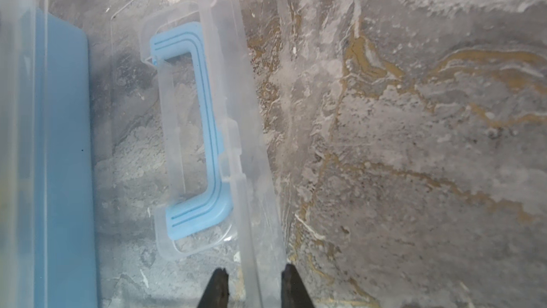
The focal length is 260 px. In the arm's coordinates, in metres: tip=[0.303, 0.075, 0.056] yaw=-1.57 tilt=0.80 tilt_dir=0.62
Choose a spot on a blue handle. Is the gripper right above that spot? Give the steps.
Blue handle: at (205, 131)
Where the gripper would land: (290, 252)
Error right in the picture ≈ -0.054 m
Error up in the picture ≈ 0.062 m
Picture right, in the arm's axes = (cos(yaw), sin(yaw)) = (cos(-1.57), sin(-1.57)) = (0.001, -1.000)
Picture up, in the arm's axes = (-sin(yaw), cos(yaw)) = (1.000, 0.001)
Move = error right × picture right + error up × picture up = -0.054 × (0.001, -1.000) + 0.062 × (1.000, 0.001) = (0.062, 0.054) m
New position = tip + move = (0.303, 0.075) + (0.062, 0.054) = (0.365, 0.129) m
Length of the move = √(0.062² + 0.054²) = 0.082 m
Lined up (within 0.02 m)? 0.082 ≥ 0.02, so no
